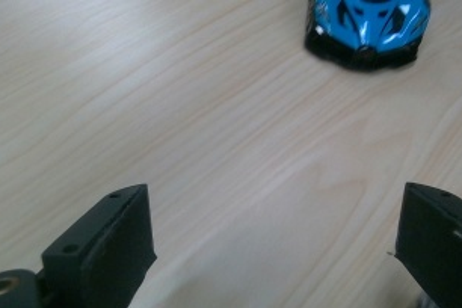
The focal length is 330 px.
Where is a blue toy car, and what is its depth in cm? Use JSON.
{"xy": [364, 33], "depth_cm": 18.2}
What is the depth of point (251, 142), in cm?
16.7
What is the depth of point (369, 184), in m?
0.159
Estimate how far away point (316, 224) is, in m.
0.149
